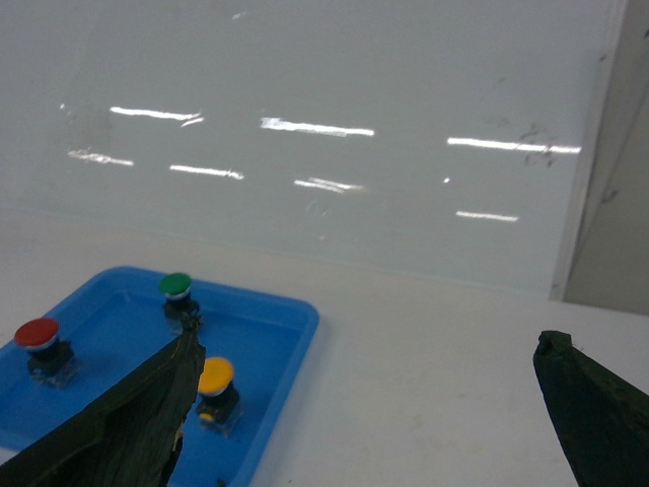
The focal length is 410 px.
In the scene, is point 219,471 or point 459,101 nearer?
point 219,471

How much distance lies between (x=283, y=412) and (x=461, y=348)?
0.761 feet

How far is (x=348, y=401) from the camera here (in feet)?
1.41

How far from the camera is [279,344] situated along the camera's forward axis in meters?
0.49

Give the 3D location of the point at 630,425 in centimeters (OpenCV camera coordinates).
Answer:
(5.4, 3.1, 7.2)

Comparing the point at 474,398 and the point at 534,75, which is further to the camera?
the point at 534,75

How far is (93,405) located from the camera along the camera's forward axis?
2.81 inches

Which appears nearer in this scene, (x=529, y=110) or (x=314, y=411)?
(x=314, y=411)

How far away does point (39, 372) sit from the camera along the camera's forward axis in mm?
416

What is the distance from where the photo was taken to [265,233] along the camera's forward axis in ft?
2.23

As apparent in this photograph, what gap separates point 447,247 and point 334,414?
0.32 metres

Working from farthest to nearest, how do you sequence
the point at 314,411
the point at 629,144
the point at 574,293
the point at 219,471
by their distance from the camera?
the point at 574,293
the point at 629,144
the point at 314,411
the point at 219,471

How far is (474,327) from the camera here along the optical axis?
530 mm

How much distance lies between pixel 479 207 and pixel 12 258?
0.74 m

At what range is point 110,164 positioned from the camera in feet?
2.41

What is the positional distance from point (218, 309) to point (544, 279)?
47.2cm

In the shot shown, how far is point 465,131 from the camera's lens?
1.908ft

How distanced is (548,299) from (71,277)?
0.71 metres

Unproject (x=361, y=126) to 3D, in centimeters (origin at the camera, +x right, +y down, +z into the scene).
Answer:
(4.6, -19.4, 61.2)

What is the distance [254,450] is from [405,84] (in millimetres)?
514

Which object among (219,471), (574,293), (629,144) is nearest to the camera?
(219,471)

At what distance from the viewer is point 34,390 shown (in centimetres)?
43.3

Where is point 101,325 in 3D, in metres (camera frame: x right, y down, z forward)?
(-0.297, 0.093, 0.517)
